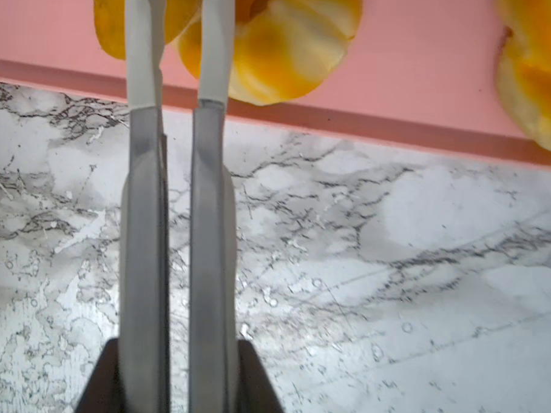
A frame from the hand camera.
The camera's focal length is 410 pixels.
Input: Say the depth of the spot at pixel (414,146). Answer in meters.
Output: Around 0.226 meters.
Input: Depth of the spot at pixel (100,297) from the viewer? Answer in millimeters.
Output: Around 271 millimeters.
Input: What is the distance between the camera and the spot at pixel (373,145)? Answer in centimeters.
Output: Around 24.1 centimeters.
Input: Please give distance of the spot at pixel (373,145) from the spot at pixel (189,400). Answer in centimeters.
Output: Around 19.2 centimeters.
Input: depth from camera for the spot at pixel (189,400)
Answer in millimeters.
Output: Around 73 millimeters.
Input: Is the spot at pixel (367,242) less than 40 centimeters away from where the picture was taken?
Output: Yep.
